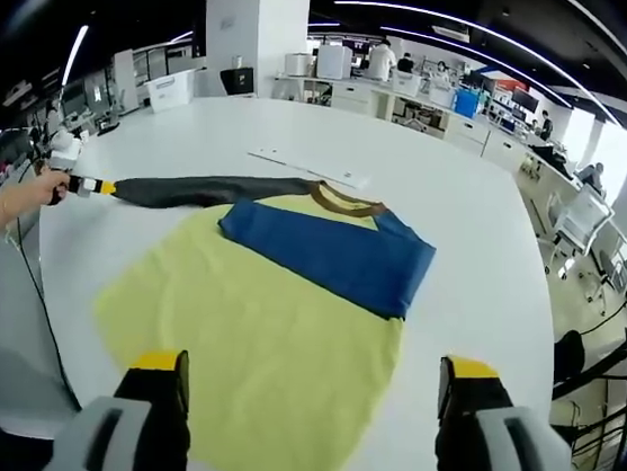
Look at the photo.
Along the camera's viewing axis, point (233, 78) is 2062 mm out.
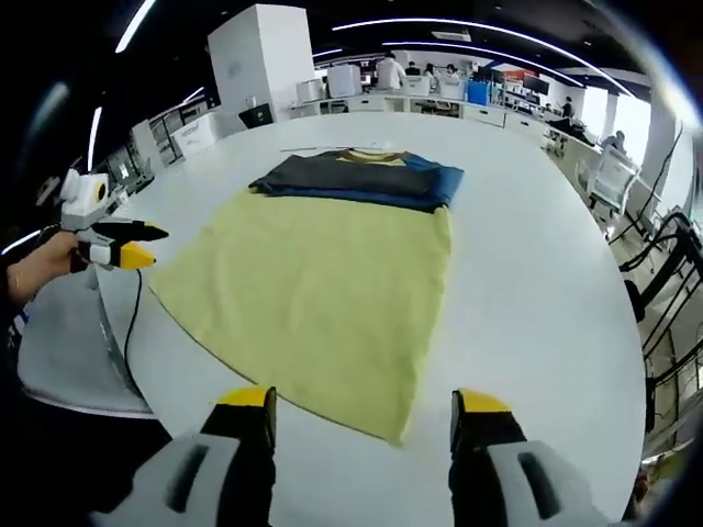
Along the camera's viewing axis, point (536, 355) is 133 mm out.
